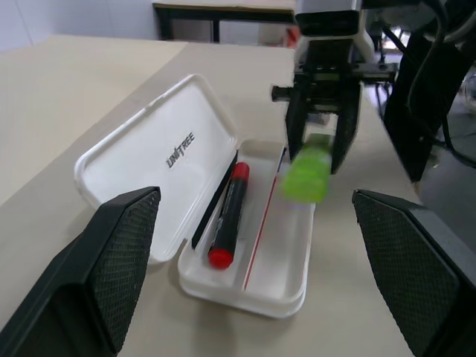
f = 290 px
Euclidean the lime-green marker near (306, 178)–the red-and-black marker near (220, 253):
8cm
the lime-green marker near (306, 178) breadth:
3cm
